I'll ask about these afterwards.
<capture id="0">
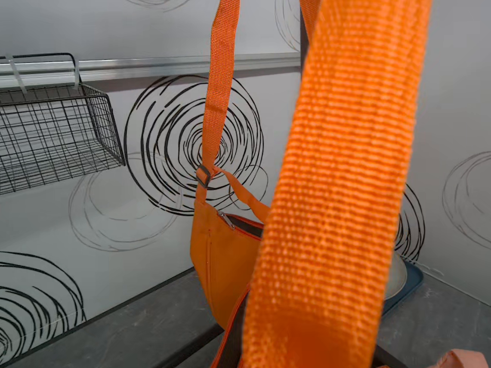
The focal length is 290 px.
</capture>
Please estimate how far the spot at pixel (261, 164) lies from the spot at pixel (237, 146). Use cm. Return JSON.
{"estimate_cm": 9.1}

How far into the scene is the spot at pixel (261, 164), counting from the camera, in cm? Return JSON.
{"estimate_cm": 78.5}

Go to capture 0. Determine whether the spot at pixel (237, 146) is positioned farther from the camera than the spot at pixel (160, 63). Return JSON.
{"estimate": true}

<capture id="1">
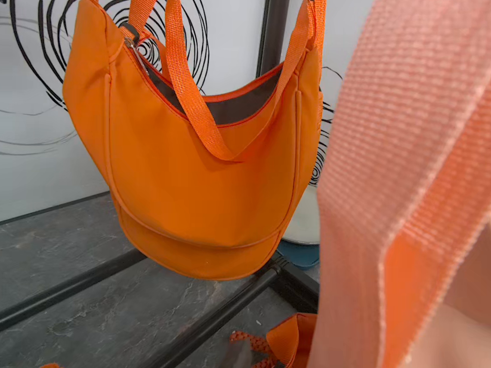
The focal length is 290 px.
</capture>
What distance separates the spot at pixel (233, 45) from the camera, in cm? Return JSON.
{"estimate_cm": 70.3}

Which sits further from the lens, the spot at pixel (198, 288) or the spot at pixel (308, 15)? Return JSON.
{"estimate": "spot at pixel (198, 288)"}

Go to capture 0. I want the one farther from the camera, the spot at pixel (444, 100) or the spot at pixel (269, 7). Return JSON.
{"estimate": "spot at pixel (269, 7)"}

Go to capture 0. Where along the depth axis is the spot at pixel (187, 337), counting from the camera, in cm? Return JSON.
{"estimate_cm": 53.9}

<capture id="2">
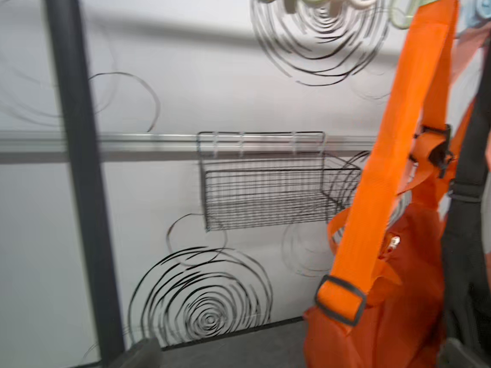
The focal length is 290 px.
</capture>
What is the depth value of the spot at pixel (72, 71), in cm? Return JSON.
{"estimate_cm": 23.5}

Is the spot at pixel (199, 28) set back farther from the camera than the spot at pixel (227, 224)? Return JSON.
{"estimate": false}

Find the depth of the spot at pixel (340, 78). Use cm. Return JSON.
{"estimate_cm": 61.3}

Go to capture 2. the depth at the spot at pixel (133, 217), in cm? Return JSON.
{"estimate_cm": 62.4}

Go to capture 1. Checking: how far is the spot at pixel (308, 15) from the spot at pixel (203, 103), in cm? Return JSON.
{"estimate_cm": 14.9}

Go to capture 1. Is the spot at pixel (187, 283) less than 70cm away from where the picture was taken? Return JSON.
{"estimate": true}

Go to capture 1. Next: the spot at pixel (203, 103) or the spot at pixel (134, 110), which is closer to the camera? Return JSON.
{"estimate": "spot at pixel (134, 110)"}

